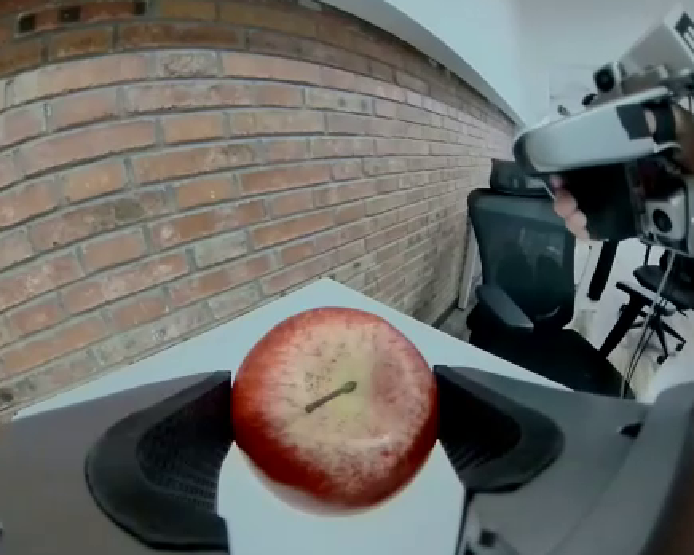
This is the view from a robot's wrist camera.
> What is the distance between the camera and the apple near 334,405?
6.4cm
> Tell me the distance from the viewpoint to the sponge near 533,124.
Sponge not visible
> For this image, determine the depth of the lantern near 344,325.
No lantern in this image
